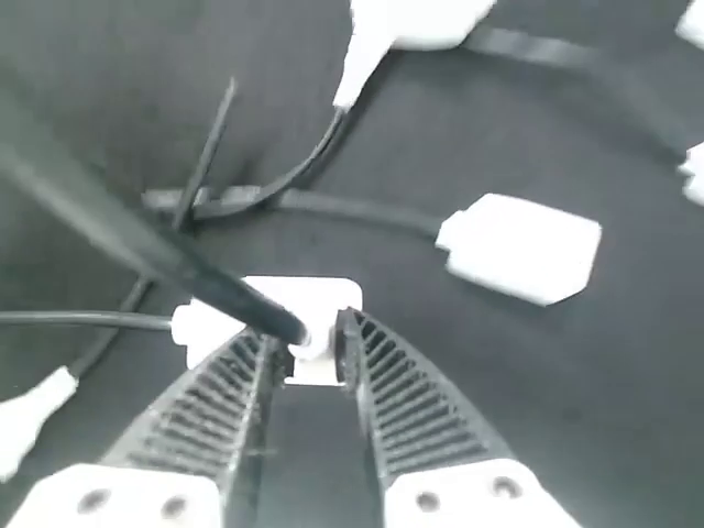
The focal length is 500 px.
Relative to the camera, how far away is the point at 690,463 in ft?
0.671

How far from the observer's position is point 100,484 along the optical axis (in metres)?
0.074

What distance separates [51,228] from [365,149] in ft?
0.449

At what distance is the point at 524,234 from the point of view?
0.197 meters

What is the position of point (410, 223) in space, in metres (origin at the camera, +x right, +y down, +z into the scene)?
(0.028, -0.014, 0.217)

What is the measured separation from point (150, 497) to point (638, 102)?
0.253 metres

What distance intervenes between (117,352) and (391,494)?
16.1 centimetres

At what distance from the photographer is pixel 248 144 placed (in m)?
0.220

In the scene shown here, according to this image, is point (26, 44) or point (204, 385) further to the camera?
point (26, 44)

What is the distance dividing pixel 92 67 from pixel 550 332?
0.754 ft

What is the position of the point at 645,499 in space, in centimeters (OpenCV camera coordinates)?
(12.1, 9.8, 20.1)

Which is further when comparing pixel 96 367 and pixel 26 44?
pixel 26 44

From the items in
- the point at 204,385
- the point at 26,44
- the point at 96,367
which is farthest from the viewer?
the point at 26,44

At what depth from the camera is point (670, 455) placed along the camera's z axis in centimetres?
20.5

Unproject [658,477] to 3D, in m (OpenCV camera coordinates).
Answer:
(0.127, 0.090, 0.203)

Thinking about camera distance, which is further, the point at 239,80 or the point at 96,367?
the point at 239,80

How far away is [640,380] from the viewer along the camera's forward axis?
21.0cm

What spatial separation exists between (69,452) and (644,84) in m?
0.295

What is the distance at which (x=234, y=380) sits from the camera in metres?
0.103

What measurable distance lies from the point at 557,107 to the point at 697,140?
66mm

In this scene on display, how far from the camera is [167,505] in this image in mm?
73

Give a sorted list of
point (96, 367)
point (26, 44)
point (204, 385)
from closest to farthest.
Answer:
1. point (204, 385)
2. point (96, 367)
3. point (26, 44)

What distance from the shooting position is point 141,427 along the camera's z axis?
0.087m
